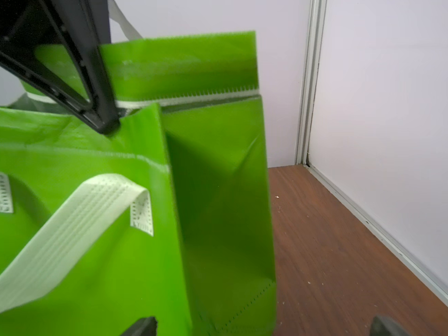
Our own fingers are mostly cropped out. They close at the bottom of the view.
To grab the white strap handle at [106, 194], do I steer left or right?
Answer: Left.
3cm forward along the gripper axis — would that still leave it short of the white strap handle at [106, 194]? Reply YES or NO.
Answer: YES.
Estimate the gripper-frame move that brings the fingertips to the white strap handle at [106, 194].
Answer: Left by 7.9cm; up by 3.6cm; forward by 4.7cm.
